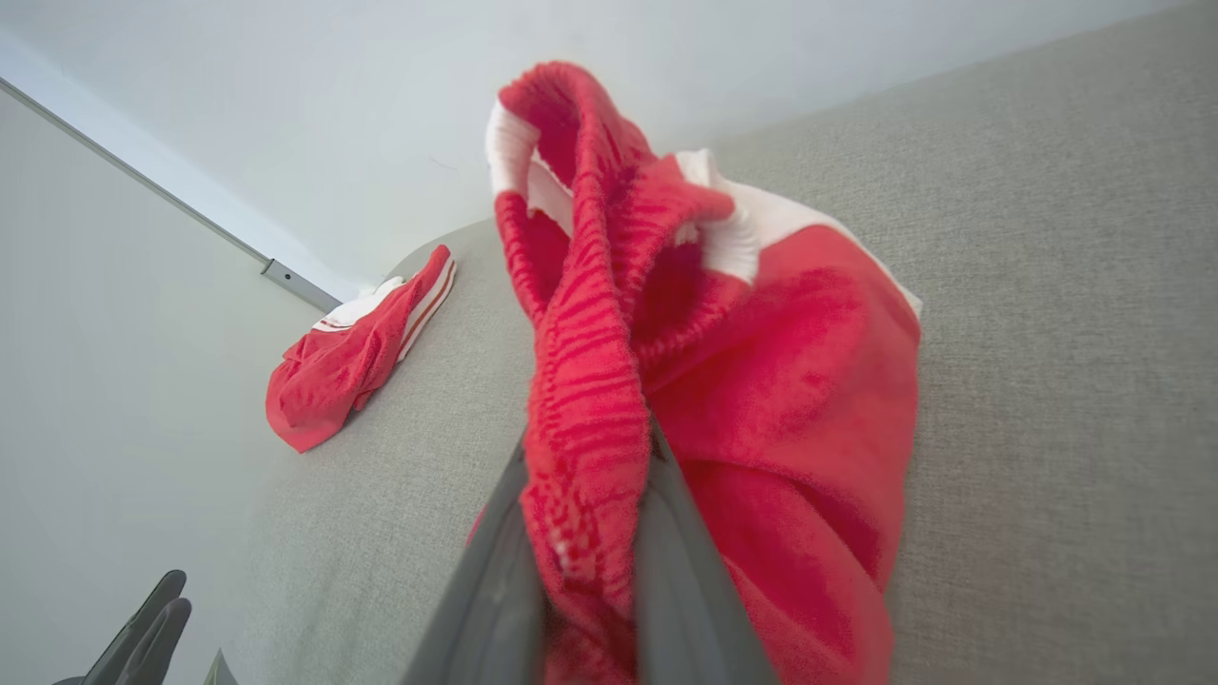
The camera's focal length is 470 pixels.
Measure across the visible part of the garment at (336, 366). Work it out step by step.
Actual size ≈ 22.4 cm
Edges: (273, 428), (450, 257)
Apparent size = sqrt((450 - 273)^2 + (428 - 257)^2) = 246 px
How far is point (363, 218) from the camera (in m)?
0.838
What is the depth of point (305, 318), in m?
1.037
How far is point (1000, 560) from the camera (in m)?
0.125
